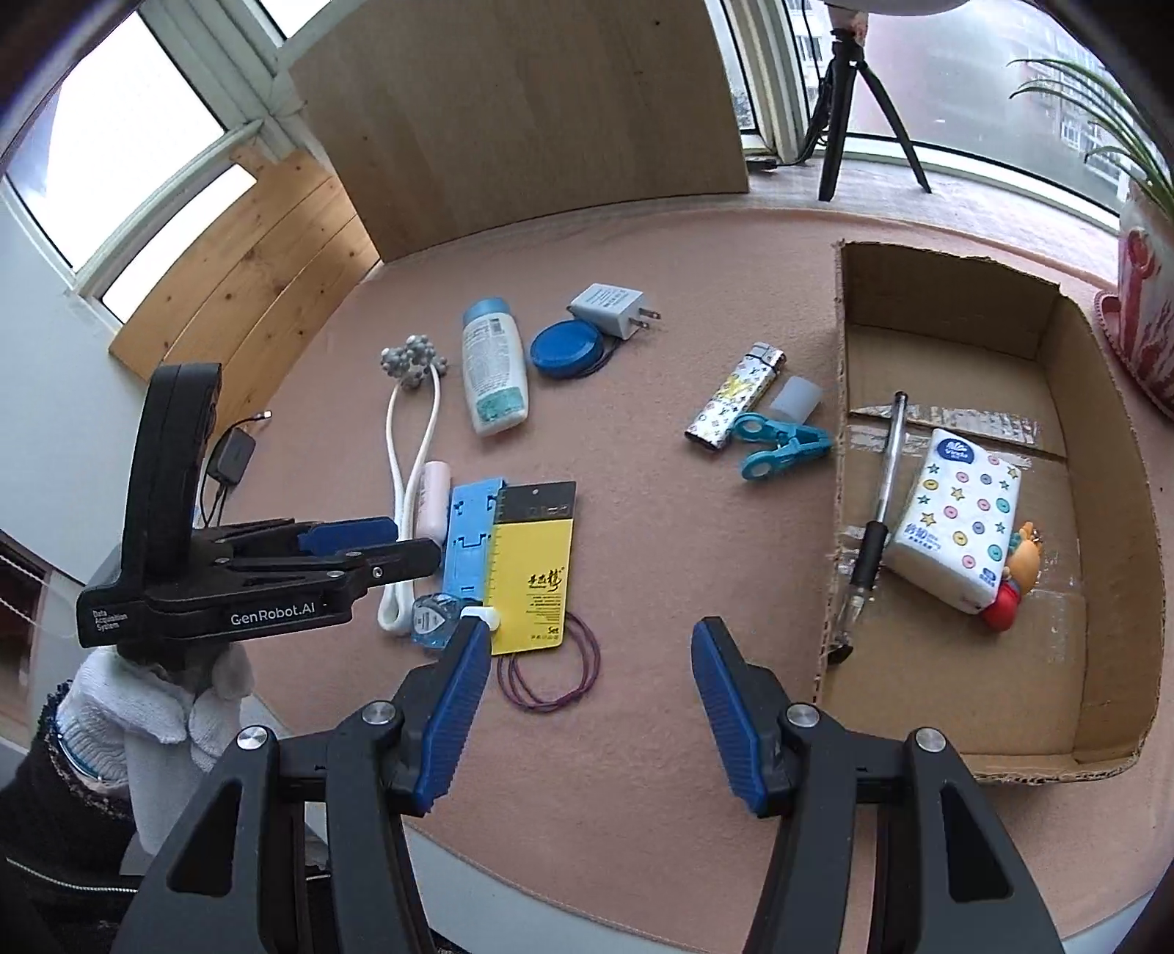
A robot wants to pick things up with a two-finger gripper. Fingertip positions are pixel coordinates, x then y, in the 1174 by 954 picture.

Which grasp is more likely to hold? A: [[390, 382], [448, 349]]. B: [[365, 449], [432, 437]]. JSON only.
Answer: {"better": "A", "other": "slips"}

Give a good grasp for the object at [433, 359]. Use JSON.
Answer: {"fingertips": [[384, 383], [451, 362]]}

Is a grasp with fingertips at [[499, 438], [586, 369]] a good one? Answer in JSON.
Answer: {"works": false, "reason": "finger_hits_object"}

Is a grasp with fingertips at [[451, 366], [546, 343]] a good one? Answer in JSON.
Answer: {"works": false, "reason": "blocked"}

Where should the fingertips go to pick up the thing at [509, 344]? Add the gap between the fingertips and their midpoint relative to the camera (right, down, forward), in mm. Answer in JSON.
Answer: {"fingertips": [[461, 395], [535, 334]], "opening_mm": 74, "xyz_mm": [-70, -111, 330]}

